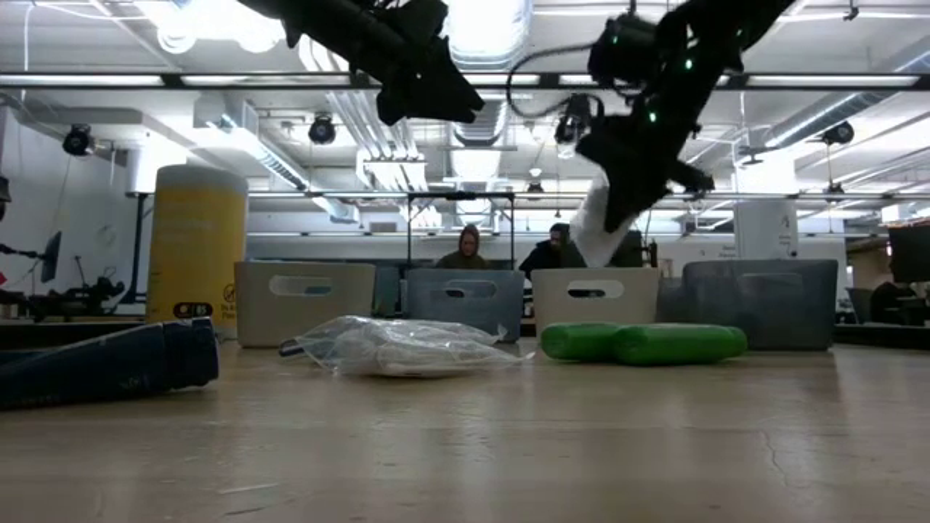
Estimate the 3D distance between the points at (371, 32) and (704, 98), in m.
0.348
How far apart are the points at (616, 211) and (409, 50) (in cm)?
28.9
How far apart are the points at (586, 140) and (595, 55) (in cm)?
11.2
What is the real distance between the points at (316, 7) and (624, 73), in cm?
33.0
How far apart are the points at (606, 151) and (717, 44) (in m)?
0.173
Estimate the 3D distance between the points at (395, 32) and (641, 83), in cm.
27.8
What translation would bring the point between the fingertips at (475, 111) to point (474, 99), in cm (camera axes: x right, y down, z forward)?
-0.2, -0.5, -2.5
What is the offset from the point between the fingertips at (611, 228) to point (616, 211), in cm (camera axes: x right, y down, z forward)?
0.0, -1.9, -2.3
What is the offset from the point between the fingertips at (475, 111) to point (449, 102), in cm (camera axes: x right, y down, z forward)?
-3.0, -1.5, 1.4
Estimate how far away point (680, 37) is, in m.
0.499
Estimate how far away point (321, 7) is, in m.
0.475
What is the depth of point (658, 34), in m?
0.499
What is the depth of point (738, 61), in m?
0.461
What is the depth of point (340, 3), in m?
0.478
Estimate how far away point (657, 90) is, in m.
0.501
